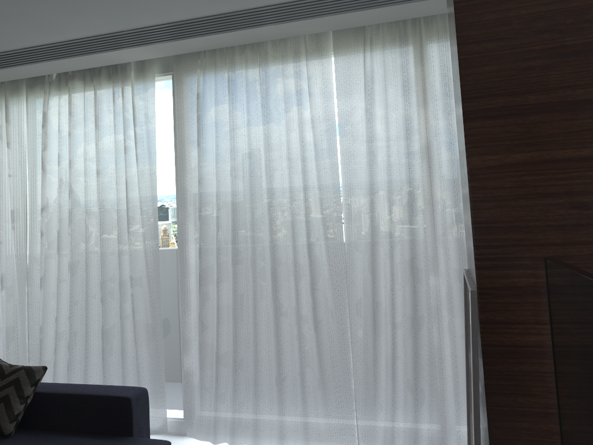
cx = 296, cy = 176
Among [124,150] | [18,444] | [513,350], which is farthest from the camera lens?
[124,150]

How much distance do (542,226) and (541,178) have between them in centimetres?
12

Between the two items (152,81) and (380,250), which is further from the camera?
(152,81)

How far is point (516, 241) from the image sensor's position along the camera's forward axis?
50.7 inches

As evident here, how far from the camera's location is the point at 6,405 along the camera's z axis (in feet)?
9.16

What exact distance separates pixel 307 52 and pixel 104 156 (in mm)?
1638

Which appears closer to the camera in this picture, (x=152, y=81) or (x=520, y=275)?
(x=520, y=275)

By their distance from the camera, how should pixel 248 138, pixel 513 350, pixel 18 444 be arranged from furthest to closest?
pixel 248 138, pixel 18 444, pixel 513 350

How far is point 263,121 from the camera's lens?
326cm

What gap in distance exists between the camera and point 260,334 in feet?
10.5

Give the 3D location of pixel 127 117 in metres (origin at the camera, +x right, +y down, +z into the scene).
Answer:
(-1.19, -0.42, 3.61)

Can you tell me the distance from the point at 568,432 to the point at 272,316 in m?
2.28

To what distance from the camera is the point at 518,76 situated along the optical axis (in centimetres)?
131

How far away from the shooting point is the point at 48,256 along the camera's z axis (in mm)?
3732

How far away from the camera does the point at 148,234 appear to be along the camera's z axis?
354 centimetres

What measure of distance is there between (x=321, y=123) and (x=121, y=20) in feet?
4.26

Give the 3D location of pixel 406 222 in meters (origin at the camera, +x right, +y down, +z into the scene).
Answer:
(0.65, 0.27, 3.02)

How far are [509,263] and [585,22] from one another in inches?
24.8

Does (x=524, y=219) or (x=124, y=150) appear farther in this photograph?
(x=124, y=150)

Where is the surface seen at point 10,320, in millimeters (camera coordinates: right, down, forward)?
(-2124, 1069, 3802)

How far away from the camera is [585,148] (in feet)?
4.13

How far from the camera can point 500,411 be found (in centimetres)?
127

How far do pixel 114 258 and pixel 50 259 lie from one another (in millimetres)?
521
